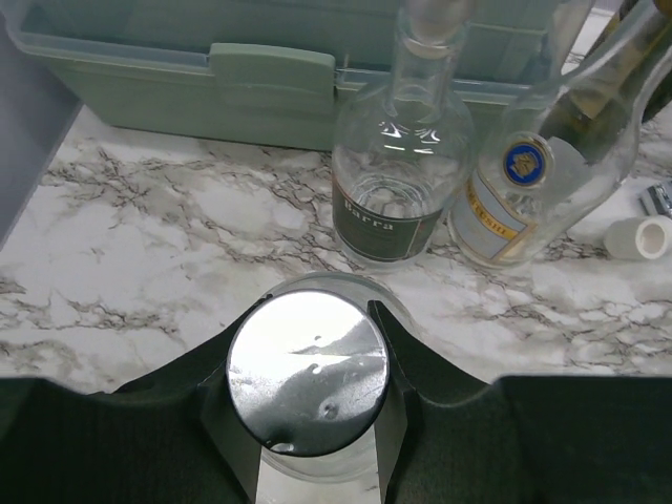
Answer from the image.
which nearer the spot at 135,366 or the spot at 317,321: The spot at 317,321.
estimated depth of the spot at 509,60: 302 mm.
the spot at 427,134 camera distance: 243 mm.
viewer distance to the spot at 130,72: 325 mm.
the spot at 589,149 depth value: 230 mm.
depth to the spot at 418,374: 81 mm.
